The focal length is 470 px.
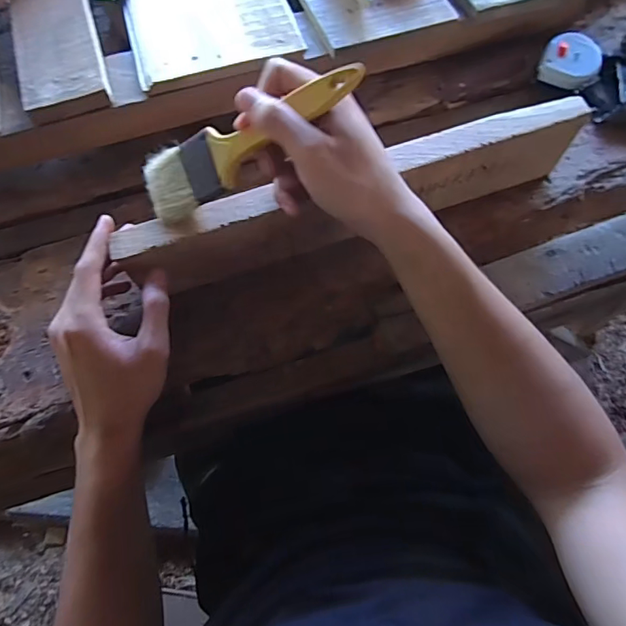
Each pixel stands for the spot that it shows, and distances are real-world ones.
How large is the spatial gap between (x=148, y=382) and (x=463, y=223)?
0.311m

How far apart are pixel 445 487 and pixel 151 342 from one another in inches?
11.28

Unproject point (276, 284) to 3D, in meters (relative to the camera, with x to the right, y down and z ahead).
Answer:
(-0.032, -0.025, 0.414)

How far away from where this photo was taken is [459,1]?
46.3 centimetres

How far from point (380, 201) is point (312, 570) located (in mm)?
279

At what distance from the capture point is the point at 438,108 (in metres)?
0.505

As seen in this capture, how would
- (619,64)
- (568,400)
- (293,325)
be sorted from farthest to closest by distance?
(619,64), (293,325), (568,400)

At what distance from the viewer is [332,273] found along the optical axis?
422 millimetres

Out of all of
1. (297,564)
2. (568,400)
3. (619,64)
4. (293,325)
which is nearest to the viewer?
(568,400)

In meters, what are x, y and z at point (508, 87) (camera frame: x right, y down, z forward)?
(0.207, -0.239, 0.502)

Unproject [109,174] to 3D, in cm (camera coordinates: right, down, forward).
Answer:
(-20.8, -14.2, 48.3)

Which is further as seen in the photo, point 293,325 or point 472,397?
point 293,325

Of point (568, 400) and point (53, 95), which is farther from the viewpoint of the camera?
point (53, 95)

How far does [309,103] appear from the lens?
294 mm

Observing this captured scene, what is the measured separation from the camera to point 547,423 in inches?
12.92

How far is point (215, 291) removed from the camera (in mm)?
408

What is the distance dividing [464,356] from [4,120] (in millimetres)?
432

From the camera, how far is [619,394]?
106.1 cm

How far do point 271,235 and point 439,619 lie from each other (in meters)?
0.289

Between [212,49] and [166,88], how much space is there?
2.18 inches

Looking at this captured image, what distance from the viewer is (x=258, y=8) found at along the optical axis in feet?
1.502

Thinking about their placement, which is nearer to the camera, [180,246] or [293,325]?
[180,246]

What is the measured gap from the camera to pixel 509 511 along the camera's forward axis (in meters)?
0.444
